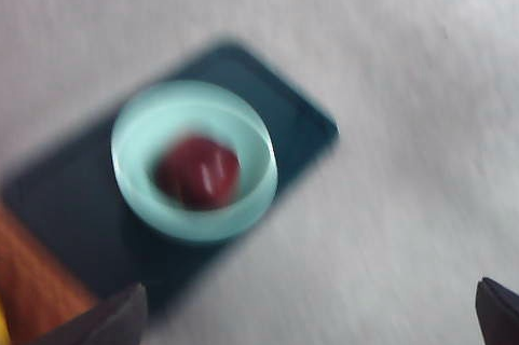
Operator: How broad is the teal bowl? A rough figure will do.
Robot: 12 cm
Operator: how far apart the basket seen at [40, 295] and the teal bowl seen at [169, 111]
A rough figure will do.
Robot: 18 cm
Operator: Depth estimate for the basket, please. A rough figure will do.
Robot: 31 cm
